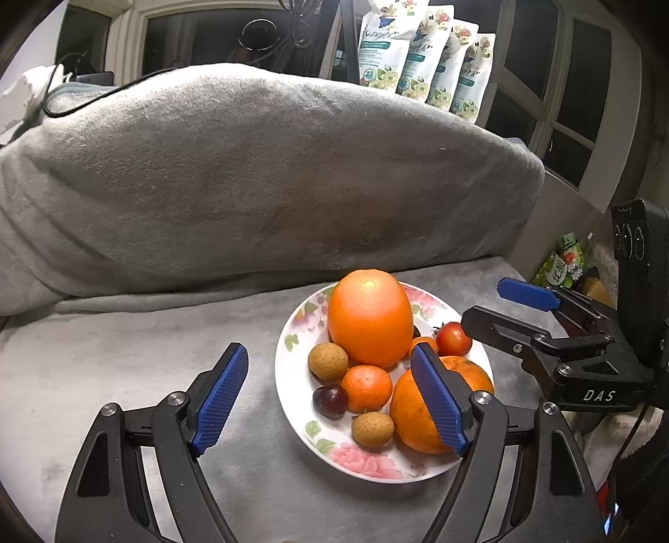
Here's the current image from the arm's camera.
Of point (463, 222) and point (417, 486), the camera is farther from point (463, 222).
Relative to the camera, point (254, 379) sits at a depth of 18.1 centimetres.
Point (198, 160) appears at a camera distance of 14.0 centimetres.
From the viewpoint of this photo, point (389, 168) is 20.2 centimetres away.
From the lens, point (529, 378) is about 20.7 centimetres away.
The camera is separated from point (279, 315) by 23.0 centimetres.
A string stretched from point (389, 168) to point (529, 378) would measure 27.0 centimetres.
